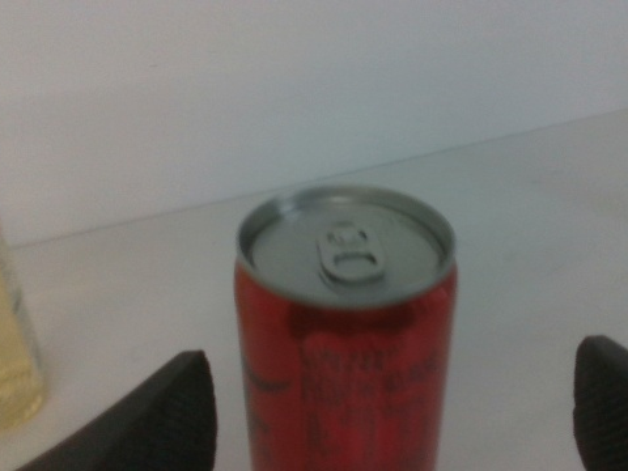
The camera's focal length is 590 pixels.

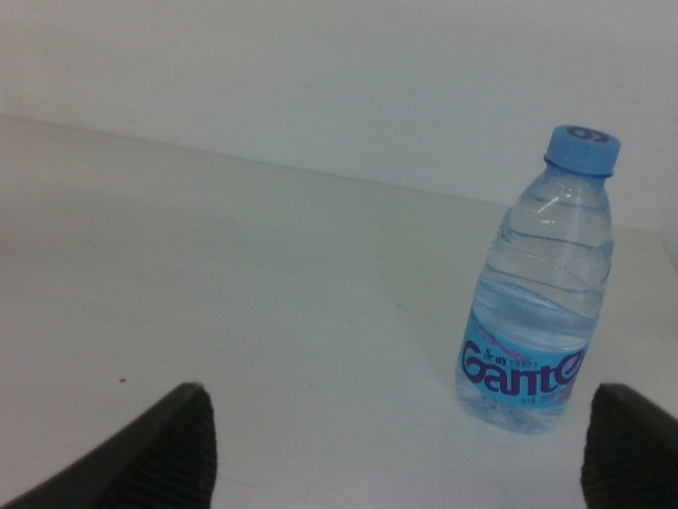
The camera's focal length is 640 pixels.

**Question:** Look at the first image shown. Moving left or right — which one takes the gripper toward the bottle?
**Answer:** Left

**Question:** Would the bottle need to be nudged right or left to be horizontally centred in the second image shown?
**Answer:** Left

